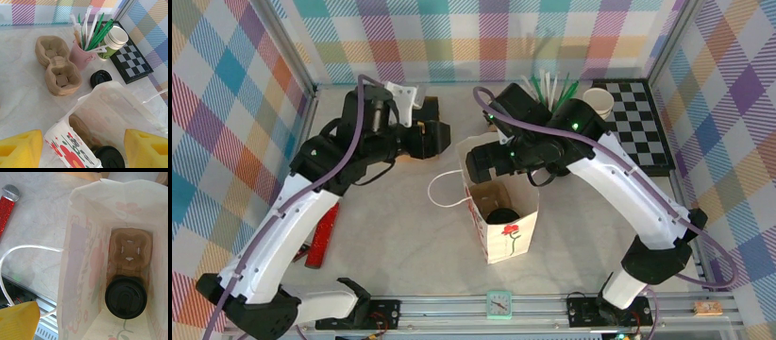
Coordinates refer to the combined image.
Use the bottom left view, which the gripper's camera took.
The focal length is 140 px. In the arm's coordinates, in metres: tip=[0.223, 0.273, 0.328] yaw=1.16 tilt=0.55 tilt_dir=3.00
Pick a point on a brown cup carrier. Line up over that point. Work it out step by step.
Brown cup carrier: pixel (130, 247)
Spot straight below the gripper: (122, 279)
Gap right in the picture ≈ 0.020 m
Gap up in the picture ≈ 0.081 m
Picture right, in the arm's axes = (cos(yaw), sin(yaw)) = (cos(1.16), sin(1.16)) = (0.399, 0.917)
Picture up, in the arm's axes = (-sin(yaw), cos(yaw)) = (-0.917, 0.399)
Move = gap right · picture right + gap up · picture up = 0.020 · (0.399, 0.917) + 0.081 · (-0.917, 0.399) = (-0.066, 0.051) m
Goal = tip + move = (0.223, 0.273) + (-0.066, 0.051) = (0.157, 0.324) m
Distance to move = √((-0.066)² + 0.051²) = 0.083 m
Already lined up (within 0.02 m)? 0.083 ≥ 0.02, so no
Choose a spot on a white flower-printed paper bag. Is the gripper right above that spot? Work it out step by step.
White flower-printed paper bag: pixel (85, 259)
Spot straight below the gripper: (122, 279)
Gap right in the picture ≈ -0.052 m
Gap up in the picture ≈ 0.039 m
Picture right, in the arm's axes = (cos(yaw), sin(yaw)) = (cos(1.16), sin(1.16)) = (0.399, 0.917)
Picture up, in the arm's axes = (-sin(yaw), cos(yaw)) = (-0.917, 0.399)
Move = gap right · picture right + gap up · picture up = -0.052 · (0.399, 0.917) + 0.039 · (-0.917, 0.399) = (-0.057, -0.032) m
Goal = tip + move = (0.223, 0.273) + (-0.057, -0.032) = (0.166, 0.241) m
Distance to move = √((-0.057)² + (-0.032)²) = 0.065 m
Lined up (within 0.02 m)? 0.065 ≥ 0.02, so no
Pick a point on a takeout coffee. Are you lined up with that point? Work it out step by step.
Takeout coffee: pixel (126, 297)
Spot straight below the gripper: (122, 279)
Gap right in the picture ≈ 0.008 m
Gap up in the picture ≈ -0.034 m
Picture right, in the arm's axes = (cos(yaw), sin(yaw)) = (cos(1.16), sin(1.16)) = (0.399, 0.917)
Picture up, in the arm's axes = (-sin(yaw), cos(yaw)) = (-0.917, 0.399)
Move = gap right · picture right + gap up · picture up = 0.008 · (0.399, 0.917) + (-0.034) · (-0.917, 0.399) = (0.034, -0.006) m
Goal = tip + move = (0.223, 0.273) + (0.034, -0.006) = (0.257, 0.267) m
Distance to move = √(0.034² + (-0.006)²) = 0.035 m
Lined up (within 0.02 m)? 0.035 ≥ 0.02, so no
